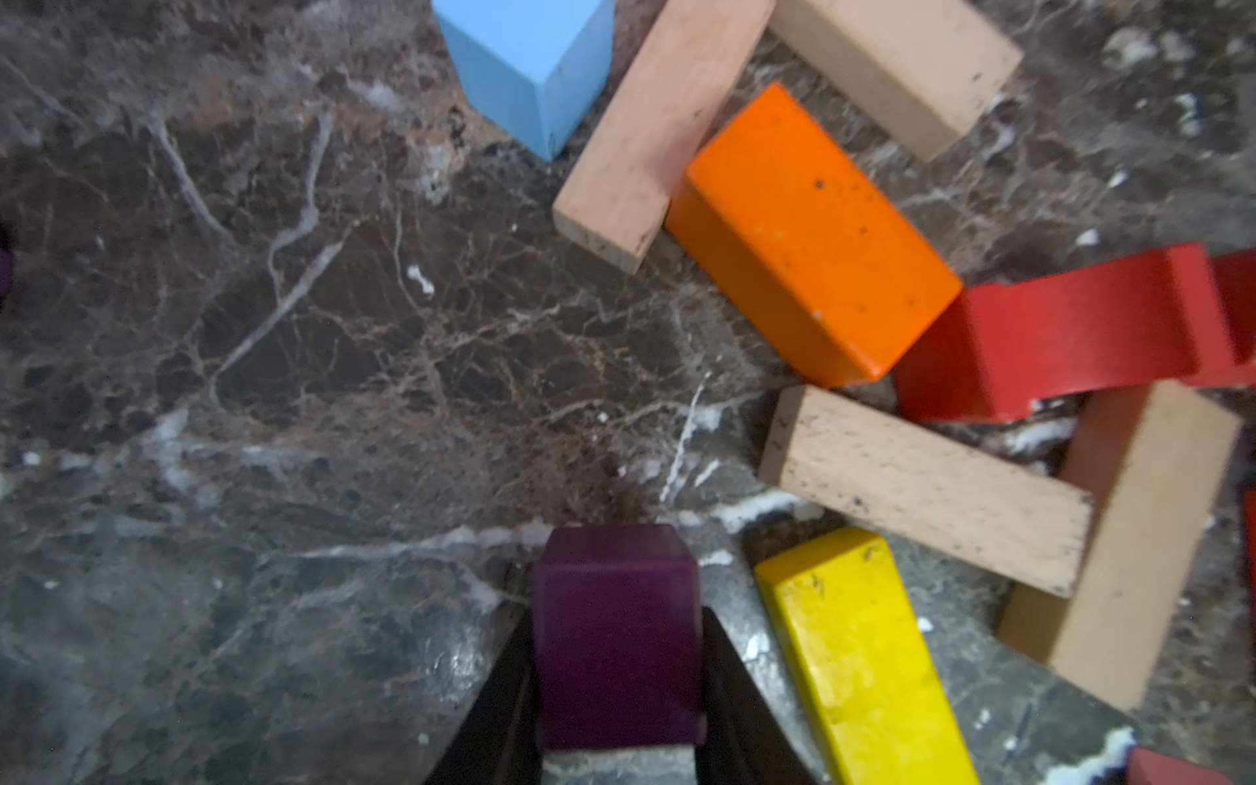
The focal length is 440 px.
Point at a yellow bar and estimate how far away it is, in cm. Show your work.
Position in the image: (864, 666)
Edge pixels: (801, 698), (927, 649)
Apparent size = √((927 − 801)² + (698 − 649)²) = 135 px
True size ≈ 3.1 cm
Depth = focal length × true size ÷ apparent size = 440 × 3.1 ÷ 135 = 10.1 cm
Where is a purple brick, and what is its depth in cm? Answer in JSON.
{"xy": [616, 611], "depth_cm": 7.7}
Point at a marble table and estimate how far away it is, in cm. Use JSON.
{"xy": [306, 407], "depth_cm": 11.3}
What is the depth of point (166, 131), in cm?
11.7
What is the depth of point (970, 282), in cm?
12.5
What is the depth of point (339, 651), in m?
0.11
